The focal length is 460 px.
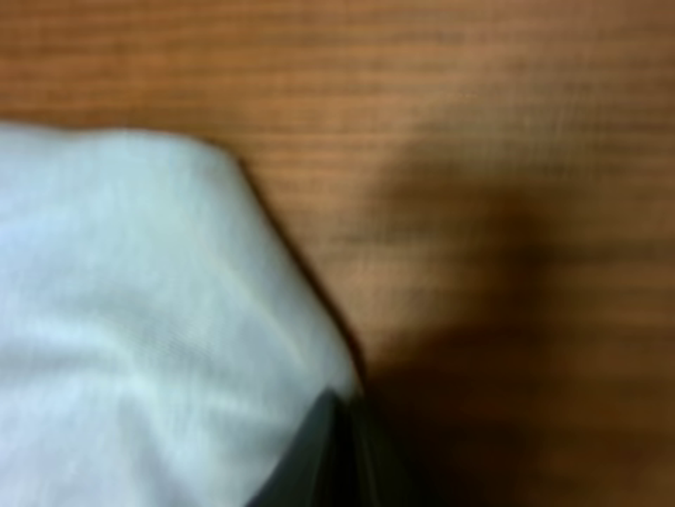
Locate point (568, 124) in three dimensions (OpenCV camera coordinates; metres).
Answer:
(0.045, -0.025, 0.088)

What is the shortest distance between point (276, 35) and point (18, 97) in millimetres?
70

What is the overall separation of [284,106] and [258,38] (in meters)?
0.016

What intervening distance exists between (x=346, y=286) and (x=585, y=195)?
0.052 m

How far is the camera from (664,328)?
3.40 inches

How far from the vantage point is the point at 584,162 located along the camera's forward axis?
87 millimetres

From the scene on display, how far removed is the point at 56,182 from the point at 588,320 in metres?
0.125

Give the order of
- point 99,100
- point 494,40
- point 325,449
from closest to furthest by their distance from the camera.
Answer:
point 325,449
point 494,40
point 99,100

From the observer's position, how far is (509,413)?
0.309 ft

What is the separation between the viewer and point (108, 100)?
0.360ft

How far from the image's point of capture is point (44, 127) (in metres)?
0.114

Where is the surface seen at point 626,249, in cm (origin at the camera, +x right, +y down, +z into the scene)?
(5.6, -0.1, 8.7)

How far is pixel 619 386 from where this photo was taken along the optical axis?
0.089 metres

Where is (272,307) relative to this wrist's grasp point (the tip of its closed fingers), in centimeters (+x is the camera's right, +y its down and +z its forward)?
(-1.6, -2.2, 0.6)

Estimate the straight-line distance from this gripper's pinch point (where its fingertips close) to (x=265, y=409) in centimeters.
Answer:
1.9

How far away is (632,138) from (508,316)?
4.1cm

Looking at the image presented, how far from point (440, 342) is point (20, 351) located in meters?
0.106

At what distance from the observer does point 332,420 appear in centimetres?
8.0

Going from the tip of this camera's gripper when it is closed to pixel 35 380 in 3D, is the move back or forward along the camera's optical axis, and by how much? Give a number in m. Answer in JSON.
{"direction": "forward", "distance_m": 0.023}

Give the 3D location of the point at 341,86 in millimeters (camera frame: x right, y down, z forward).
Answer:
(1, -36, 97)

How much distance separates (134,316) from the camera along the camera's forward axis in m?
0.109

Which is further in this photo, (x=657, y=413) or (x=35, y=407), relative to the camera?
(x=35, y=407)

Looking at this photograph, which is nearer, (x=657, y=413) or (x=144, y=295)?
(x=657, y=413)

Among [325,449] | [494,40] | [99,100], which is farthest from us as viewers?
[99,100]

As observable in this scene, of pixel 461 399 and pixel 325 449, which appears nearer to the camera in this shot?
pixel 325 449

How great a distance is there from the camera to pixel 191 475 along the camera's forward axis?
0.350 ft

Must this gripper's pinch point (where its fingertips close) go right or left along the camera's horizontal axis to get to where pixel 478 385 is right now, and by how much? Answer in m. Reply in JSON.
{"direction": "right", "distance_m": 0.028}
